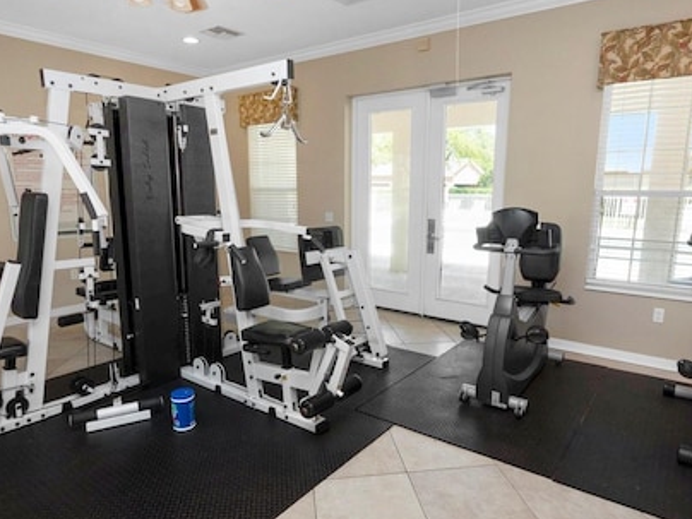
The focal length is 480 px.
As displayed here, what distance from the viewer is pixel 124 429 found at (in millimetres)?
2714

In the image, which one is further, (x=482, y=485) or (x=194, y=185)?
(x=194, y=185)

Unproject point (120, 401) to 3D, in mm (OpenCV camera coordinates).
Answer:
(-1417, 905, 2974)

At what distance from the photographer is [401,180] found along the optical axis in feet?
16.2

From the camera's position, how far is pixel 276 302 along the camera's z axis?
18.6 ft

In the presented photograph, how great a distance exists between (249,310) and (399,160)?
2741mm

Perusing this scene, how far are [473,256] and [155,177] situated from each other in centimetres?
288

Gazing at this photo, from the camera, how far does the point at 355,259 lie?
3.79 m

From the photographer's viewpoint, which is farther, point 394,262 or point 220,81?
point 394,262

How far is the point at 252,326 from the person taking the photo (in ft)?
9.39

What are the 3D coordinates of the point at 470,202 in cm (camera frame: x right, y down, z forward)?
(118, -52, 452)

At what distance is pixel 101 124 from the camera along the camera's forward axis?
3078mm

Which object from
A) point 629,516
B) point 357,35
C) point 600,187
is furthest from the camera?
point 357,35

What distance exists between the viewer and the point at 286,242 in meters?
6.07

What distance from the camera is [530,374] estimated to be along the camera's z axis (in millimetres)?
3245

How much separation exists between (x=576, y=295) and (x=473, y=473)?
2.18m

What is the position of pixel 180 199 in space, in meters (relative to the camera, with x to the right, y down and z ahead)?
(-1.14, -0.40, 3.33)

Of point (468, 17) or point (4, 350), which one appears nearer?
point (4, 350)

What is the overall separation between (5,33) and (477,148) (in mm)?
4415

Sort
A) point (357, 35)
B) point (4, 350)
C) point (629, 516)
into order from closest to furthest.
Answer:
point (629, 516) < point (4, 350) < point (357, 35)

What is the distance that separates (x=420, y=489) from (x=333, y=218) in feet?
11.8

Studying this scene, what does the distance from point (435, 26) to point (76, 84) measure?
3.06 m

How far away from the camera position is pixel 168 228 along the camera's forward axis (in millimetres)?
3247
